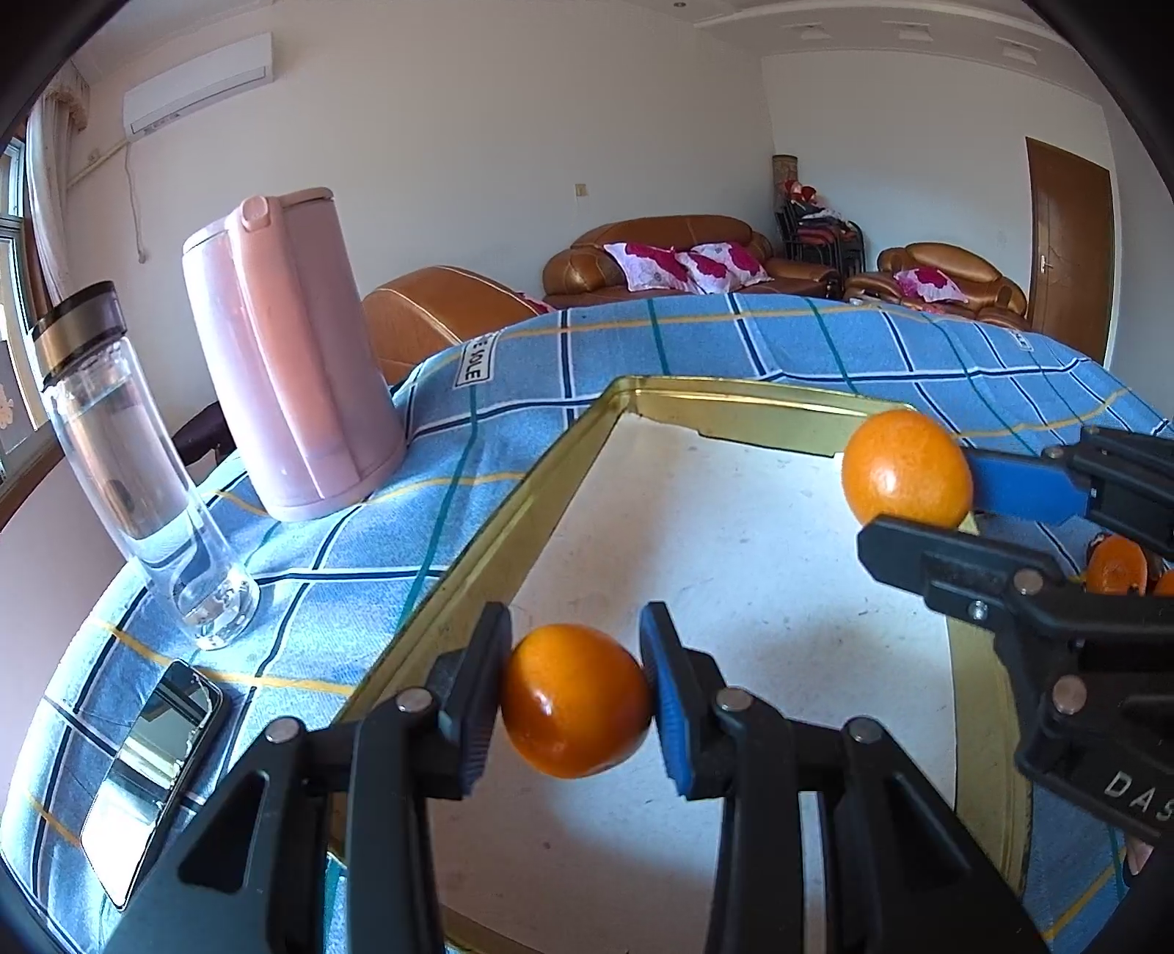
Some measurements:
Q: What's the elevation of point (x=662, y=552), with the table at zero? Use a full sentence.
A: Relative to the table, the height of point (x=662, y=552) is 0.0 cm.
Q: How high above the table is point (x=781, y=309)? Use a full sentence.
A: Measured up from the table, point (x=781, y=309) is at 4.9 cm.
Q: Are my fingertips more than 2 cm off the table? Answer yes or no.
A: yes
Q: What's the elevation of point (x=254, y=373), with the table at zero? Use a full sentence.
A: Point (x=254, y=373) is 11.2 cm above the table.
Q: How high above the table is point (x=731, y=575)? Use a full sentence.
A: Relative to the table, the height of point (x=731, y=575) is 0.0 cm.
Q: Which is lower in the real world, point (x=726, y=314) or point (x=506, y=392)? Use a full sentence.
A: The one that's lower is point (x=506, y=392).
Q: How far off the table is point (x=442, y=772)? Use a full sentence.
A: Point (x=442, y=772) is 8.1 cm above the table.
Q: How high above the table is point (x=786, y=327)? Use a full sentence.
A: Relative to the table, the height of point (x=786, y=327) is 3.7 cm.
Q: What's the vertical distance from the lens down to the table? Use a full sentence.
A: The lens's height over the table is 15.0 cm.
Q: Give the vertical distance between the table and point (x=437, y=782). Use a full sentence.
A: Measured up from the table, point (x=437, y=782) is at 7.9 cm.
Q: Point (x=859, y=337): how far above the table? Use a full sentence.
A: Relative to the table, the height of point (x=859, y=337) is 3.3 cm.
